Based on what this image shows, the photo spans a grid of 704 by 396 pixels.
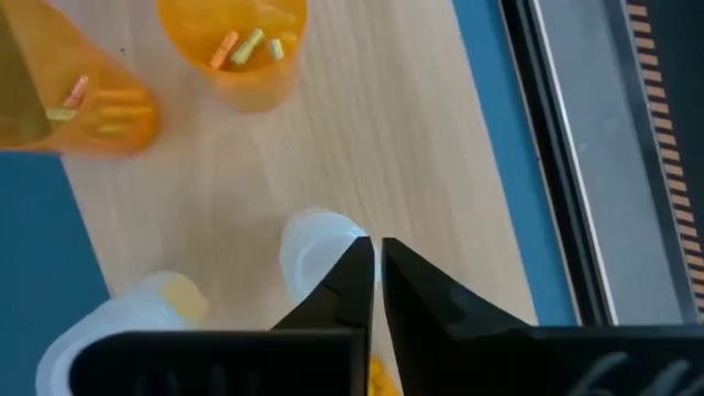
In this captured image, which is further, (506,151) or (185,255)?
(506,151)

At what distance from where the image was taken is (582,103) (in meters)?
1.333

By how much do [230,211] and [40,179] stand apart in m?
0.096

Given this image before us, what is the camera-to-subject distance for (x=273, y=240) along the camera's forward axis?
17.0 cm

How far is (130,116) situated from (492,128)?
1.014 feet

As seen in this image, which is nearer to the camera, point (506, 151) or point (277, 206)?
point (277, 206)

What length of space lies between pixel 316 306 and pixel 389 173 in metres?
0.122

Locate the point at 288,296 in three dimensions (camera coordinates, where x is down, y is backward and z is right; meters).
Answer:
(0.048, -0.171, -0.029)

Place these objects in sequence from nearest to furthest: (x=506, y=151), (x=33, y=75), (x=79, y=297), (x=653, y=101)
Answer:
(x=33, y=75) → (x=79, y=297) → (x=506, y=151) → (x=653, y=101)

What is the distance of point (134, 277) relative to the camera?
6.23 inches

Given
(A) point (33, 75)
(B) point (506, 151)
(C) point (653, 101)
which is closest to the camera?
(A) point (33, 75)

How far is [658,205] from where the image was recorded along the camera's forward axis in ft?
4.580

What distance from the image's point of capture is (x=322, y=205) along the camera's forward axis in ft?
0.571

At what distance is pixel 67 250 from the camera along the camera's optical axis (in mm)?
174

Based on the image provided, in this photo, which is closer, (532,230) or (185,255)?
(185,255)

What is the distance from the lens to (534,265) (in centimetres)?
35.5

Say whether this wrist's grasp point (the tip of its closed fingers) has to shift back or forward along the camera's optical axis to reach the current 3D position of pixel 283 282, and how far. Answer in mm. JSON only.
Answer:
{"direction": "forward", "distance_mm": 62}

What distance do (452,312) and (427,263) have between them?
2.3 cm

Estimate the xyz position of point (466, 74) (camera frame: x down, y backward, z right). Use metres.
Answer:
(-0.063, -0.187, 0.062)

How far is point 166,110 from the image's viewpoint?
0.160 m

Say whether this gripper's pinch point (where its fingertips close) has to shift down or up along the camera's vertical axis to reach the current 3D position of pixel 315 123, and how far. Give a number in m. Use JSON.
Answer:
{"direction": "up", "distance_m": 0.053}

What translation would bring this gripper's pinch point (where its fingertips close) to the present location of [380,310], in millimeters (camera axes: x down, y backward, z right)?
(39, -70, 5)

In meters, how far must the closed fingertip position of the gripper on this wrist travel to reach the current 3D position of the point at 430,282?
0.034

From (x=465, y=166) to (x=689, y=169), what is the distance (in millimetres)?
1792

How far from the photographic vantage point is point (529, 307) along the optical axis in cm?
19.3

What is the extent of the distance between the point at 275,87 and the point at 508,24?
301mm

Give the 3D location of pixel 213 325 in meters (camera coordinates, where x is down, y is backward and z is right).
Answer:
(0.060, -0.164, -0.062)
